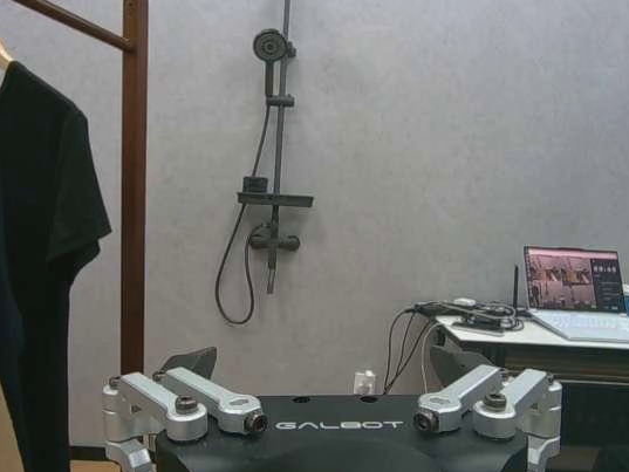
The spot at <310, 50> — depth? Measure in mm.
About 1768 millimetres.
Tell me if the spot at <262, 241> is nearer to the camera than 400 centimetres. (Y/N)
Y.
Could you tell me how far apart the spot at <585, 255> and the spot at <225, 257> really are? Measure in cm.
About 132.8 centimetres.
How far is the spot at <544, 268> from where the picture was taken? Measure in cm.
About 165.4 centimetres.
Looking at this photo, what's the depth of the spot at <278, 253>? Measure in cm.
About 181.7 centimetres.
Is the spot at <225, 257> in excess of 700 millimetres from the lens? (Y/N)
Y.
